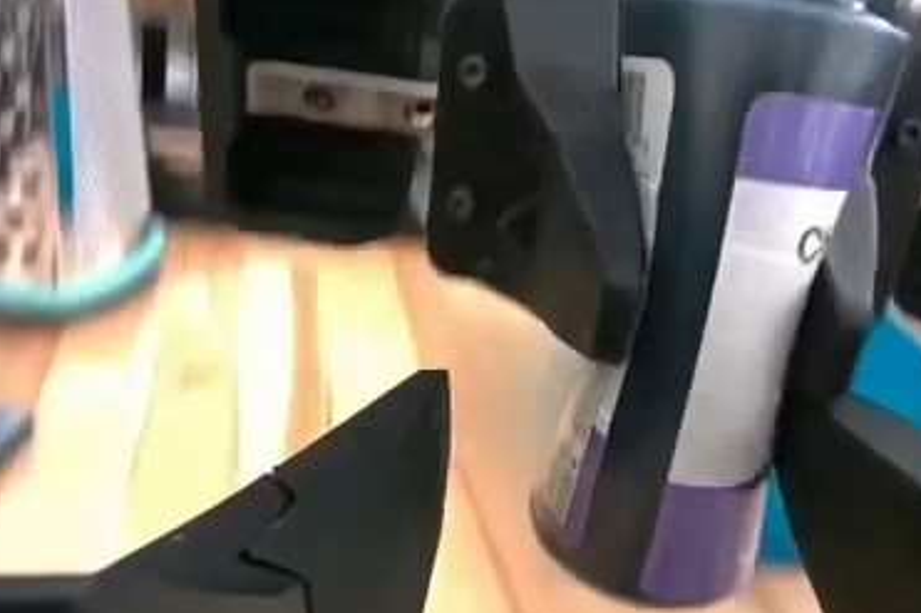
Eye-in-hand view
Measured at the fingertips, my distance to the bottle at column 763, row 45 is 0.050 m.
